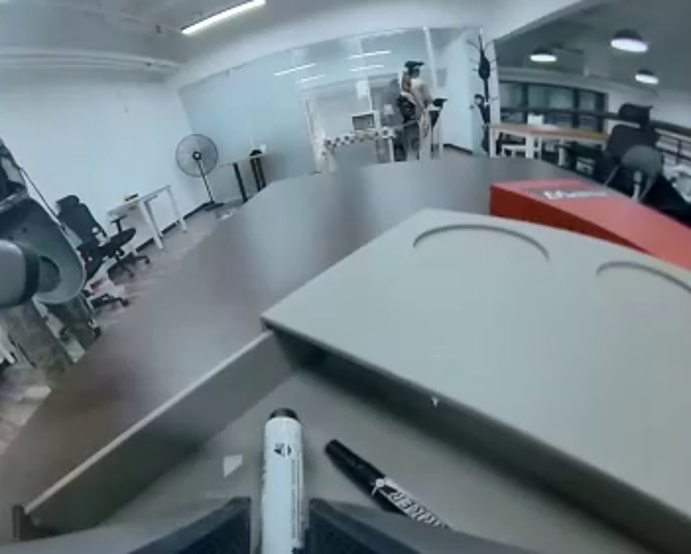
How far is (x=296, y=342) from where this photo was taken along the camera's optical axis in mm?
151

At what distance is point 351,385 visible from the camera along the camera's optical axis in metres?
0.145

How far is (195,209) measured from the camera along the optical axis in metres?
5.569

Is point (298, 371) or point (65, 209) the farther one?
point (65, 209)

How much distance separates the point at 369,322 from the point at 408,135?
15.729ft

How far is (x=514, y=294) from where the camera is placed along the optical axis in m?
0.133

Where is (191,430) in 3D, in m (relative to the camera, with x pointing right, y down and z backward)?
(-0.070, 0.069, -0.112)

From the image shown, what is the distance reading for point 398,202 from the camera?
509 millimetres

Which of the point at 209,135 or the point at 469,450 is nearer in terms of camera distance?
the point at 469,450

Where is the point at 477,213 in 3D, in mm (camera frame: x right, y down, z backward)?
(178, -89, -413)

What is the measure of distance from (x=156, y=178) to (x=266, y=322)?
5654mm

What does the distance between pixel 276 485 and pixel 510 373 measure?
0.090 meters

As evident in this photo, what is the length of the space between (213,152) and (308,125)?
5.898 feet

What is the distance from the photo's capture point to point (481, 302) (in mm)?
130

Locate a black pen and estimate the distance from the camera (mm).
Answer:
(402, 487), 93 mm

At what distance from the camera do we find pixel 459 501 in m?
0.087

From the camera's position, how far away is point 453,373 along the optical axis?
0.093 metres

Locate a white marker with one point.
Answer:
(280,551)

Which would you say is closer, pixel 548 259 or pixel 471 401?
pixel 471 401
